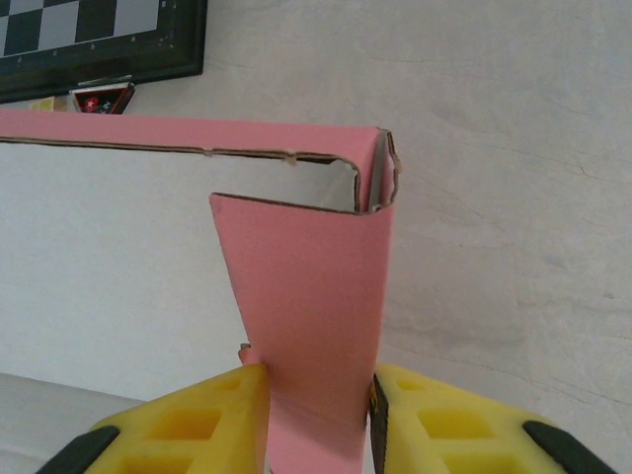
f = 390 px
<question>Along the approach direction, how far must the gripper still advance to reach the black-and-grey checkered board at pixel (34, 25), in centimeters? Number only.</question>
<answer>31.7</answer>
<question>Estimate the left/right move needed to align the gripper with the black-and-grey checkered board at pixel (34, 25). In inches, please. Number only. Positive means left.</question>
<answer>9.7</answer>
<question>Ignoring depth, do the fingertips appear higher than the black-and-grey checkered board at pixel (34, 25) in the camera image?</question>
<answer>no</answer>
